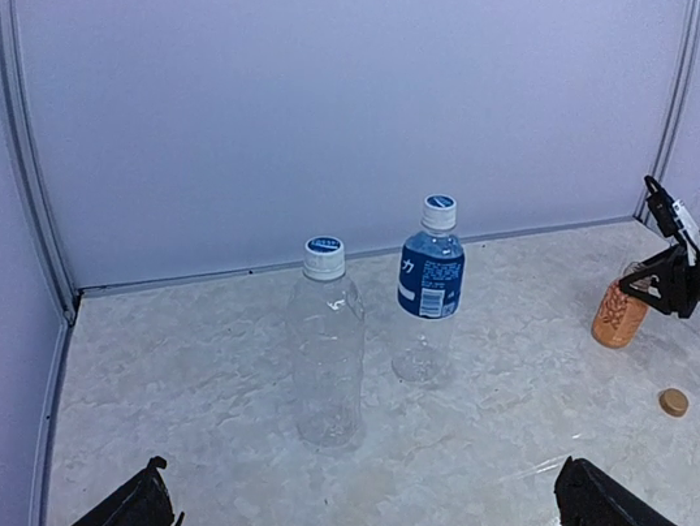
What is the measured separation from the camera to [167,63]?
507 mm

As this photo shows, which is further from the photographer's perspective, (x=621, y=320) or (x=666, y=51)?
(x=666, y=51)

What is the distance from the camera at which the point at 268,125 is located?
23.53 inches

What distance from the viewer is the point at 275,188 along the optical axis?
65.1 centimetres

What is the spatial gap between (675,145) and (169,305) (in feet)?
3.479

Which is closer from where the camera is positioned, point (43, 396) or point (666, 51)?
point (43, 396)

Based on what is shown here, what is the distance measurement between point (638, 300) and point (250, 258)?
555 mm

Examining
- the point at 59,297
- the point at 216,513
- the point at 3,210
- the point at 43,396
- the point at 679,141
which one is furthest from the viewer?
the point at 679,141

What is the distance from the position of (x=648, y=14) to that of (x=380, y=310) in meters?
0.763

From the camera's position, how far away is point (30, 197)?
1.656 feet

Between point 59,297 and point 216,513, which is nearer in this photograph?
point 216,513

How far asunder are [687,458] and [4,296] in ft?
2.633

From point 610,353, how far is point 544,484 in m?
0.245

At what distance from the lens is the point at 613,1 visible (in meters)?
0.633

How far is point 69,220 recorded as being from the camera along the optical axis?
57.2 cm

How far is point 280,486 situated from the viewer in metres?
0.387

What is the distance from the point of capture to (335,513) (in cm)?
36.6

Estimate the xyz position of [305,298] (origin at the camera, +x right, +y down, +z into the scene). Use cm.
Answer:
(-3.4, 2.7, 34.6)

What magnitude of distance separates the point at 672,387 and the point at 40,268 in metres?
0.874

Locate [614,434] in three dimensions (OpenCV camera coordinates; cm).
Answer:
(29.8, 19.3, 43.4)

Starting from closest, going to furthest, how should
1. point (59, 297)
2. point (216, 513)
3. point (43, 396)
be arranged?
1. point (216, 513)
2. point (43, 396)
3. point (59, 297)

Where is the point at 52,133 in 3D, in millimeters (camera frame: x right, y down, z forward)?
(-389, -169, 498)

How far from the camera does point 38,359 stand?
486mm
